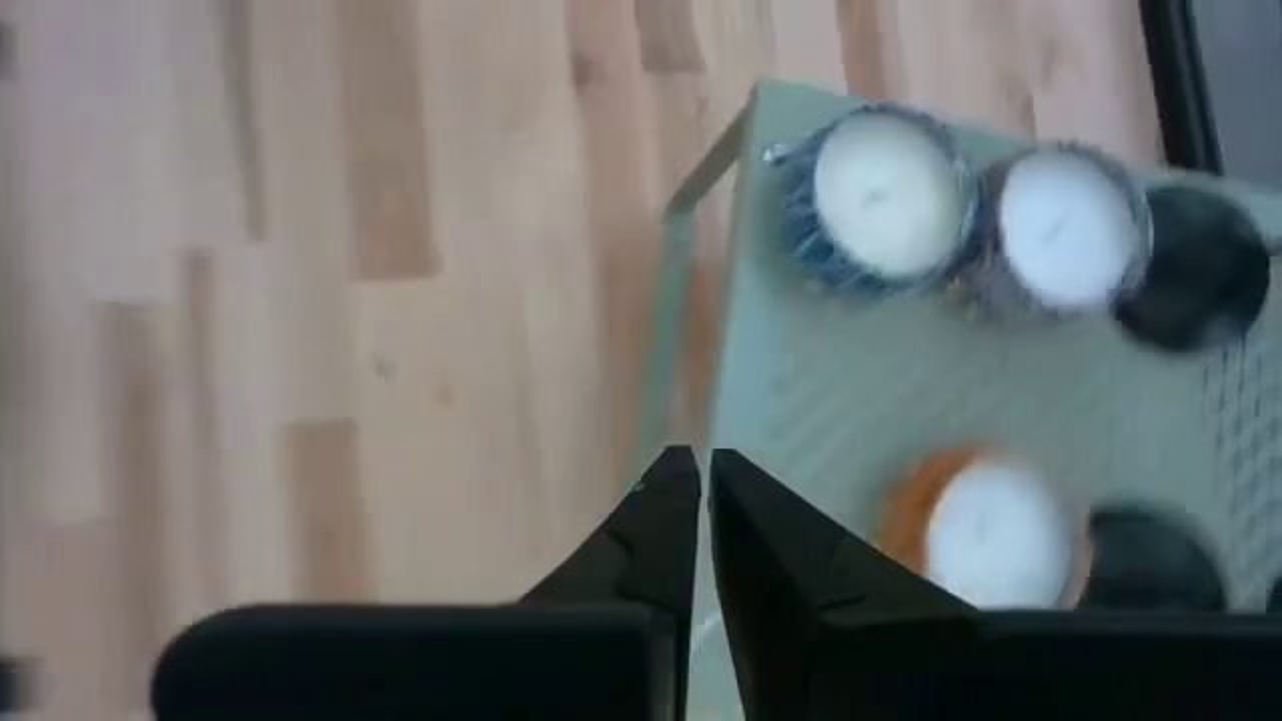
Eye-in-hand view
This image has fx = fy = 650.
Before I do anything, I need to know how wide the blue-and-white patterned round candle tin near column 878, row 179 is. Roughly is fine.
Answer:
~7 cm
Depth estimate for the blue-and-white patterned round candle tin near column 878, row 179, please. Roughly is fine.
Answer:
~21 cm
